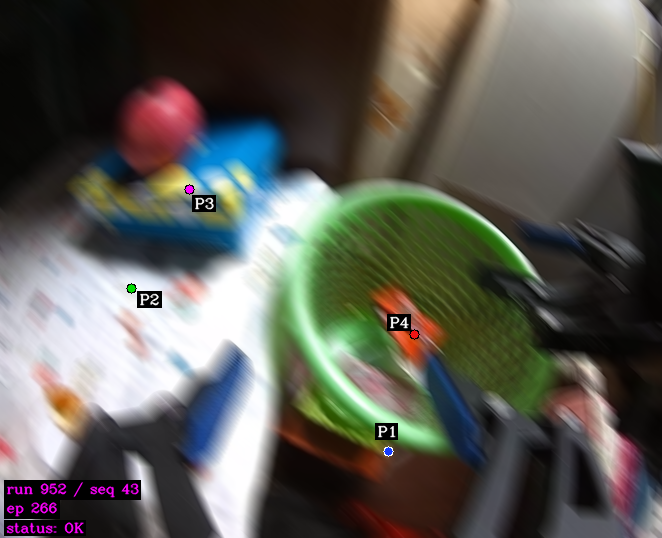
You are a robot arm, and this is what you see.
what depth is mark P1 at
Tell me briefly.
Mark P1 is at a depth of 432 mm.

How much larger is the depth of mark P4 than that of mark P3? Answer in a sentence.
The camera's distance to mark P4 is greater than its distance to mark P3 by 132 mm.

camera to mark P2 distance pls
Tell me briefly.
The camera is separated from mark P2 by 240 mm.

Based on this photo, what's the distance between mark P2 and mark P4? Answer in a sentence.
Taking depth into account, mark P2 and mark P4 are 343 mm apart.

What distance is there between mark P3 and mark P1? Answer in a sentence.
In the real scene, mark P3 and mark P1 are separated by 523 mm, point to point.

